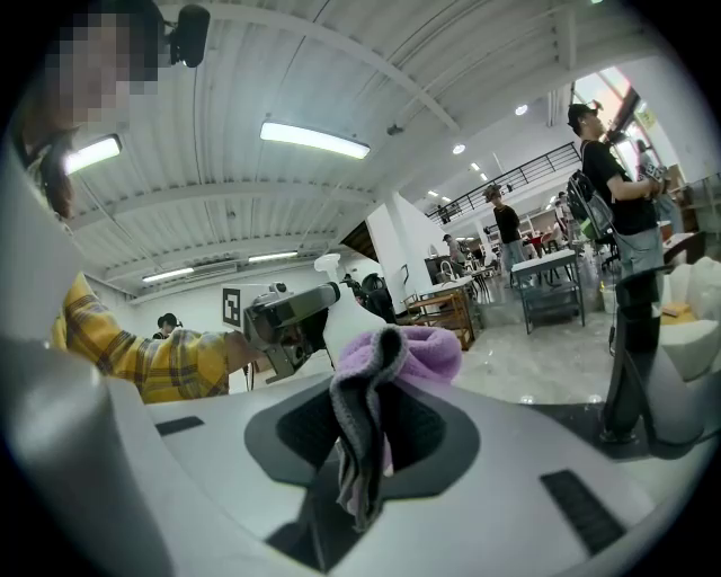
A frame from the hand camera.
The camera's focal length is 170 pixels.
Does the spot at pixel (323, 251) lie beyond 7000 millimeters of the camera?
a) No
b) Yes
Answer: a)
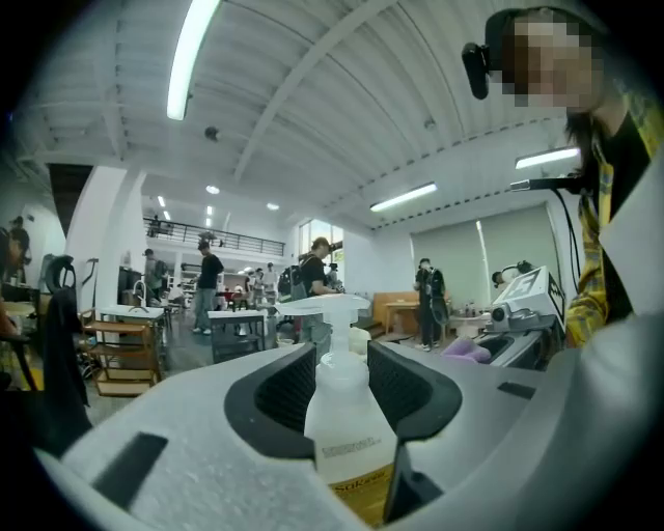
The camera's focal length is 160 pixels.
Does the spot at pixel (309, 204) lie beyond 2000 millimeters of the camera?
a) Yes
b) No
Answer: a)
